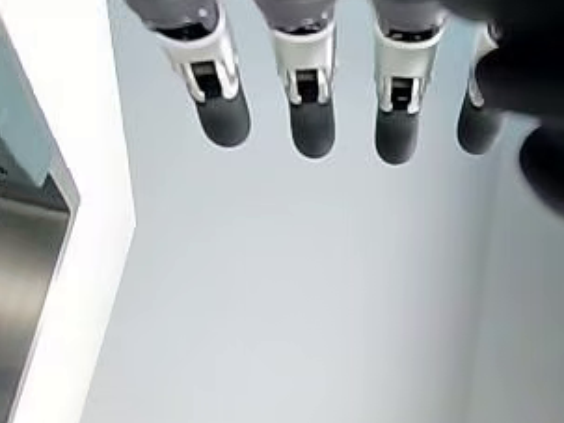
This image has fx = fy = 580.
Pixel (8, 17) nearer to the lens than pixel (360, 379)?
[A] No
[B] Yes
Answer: B
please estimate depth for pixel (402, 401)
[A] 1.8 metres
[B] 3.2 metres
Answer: A
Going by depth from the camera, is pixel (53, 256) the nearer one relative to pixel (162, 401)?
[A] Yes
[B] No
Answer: A
